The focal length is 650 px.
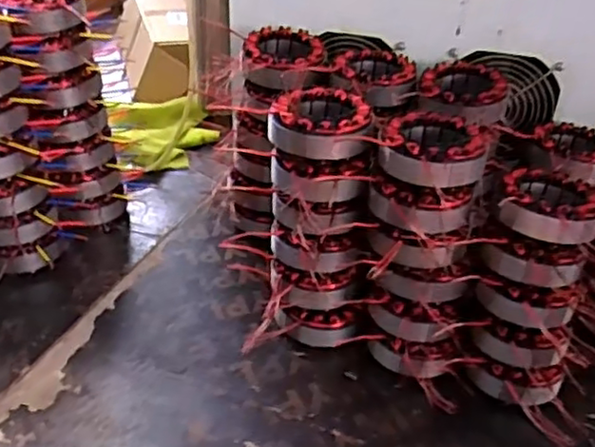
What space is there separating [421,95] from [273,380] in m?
0.305

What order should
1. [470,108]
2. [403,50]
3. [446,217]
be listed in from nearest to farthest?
[446,217]
[470,108]
[403,50]

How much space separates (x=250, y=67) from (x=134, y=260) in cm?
25.2

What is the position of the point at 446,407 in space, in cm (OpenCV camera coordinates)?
(12.4, 15.3, 54.1)

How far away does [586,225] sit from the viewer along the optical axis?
0.509 m

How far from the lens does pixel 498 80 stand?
0.631m

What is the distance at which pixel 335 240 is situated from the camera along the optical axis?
59.2cm

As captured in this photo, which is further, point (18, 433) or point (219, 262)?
point (219, 262)

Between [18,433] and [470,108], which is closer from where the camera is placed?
[18,433]

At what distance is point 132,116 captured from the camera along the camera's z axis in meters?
0.962

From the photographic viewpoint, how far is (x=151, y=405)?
0.556 meters

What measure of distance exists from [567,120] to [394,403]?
1.113 ft

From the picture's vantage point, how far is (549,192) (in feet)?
1.875

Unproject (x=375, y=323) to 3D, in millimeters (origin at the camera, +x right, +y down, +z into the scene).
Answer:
(73, 93, 604)

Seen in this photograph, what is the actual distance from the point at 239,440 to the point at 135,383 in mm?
110

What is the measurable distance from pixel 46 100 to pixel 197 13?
222mm

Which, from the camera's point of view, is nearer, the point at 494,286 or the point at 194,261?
the point at 494,286

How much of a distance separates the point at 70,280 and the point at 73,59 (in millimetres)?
228

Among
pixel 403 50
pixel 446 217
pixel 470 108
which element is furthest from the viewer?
pixel 403 50

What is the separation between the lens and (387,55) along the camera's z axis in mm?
680

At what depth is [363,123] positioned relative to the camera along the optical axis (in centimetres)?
53.2

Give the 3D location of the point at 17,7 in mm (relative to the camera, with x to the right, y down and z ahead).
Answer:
(-254, -196, 597)

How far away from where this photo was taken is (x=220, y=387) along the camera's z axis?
582mm
